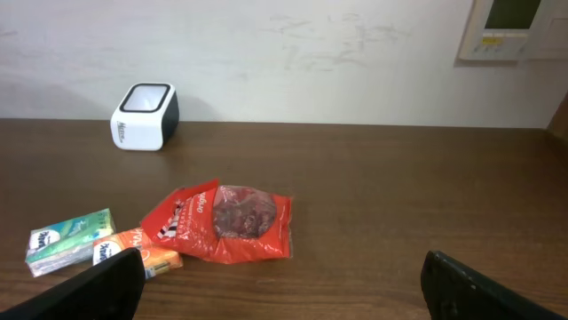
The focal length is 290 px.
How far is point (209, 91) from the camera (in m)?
0.60
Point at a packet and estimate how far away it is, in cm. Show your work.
Position in the image: (162, 259)
Edges: (95, 241), (182, 263)
Size in the image = √((182 - 95)² + (263 - 241)²) = 90 px
True size ≈ 8.9 cm
Distance from the camera = focal length · true size / size in the image = 290 · 8.9 / 90 = 28.7 cm
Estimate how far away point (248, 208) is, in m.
0.33
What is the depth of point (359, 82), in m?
0.59
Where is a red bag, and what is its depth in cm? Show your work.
Position in the image: (222, 223)
Edges: (156, 208), (288, 236)
Size in the image = √((288 - 156)² + (236 - 208)²) = 135 px
True size ≈ 14.1 cm
Distance from the camera = focal length · true size / size in the image = 290 · 14.1 / 135 = 30.3 cm
